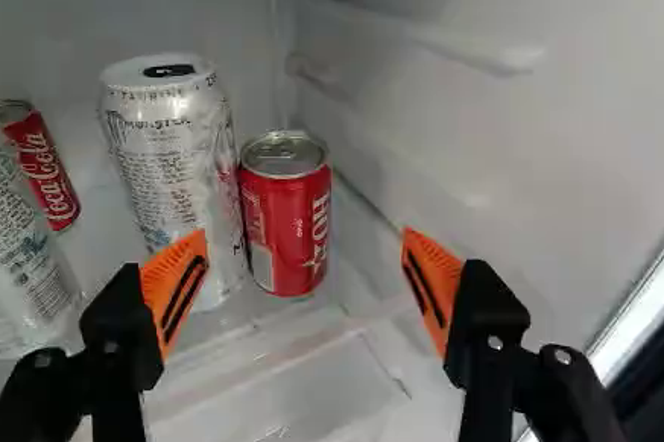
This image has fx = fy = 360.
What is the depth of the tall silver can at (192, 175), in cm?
18.7
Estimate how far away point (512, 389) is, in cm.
10.4
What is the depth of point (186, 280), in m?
0.165
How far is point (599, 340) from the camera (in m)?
0.177
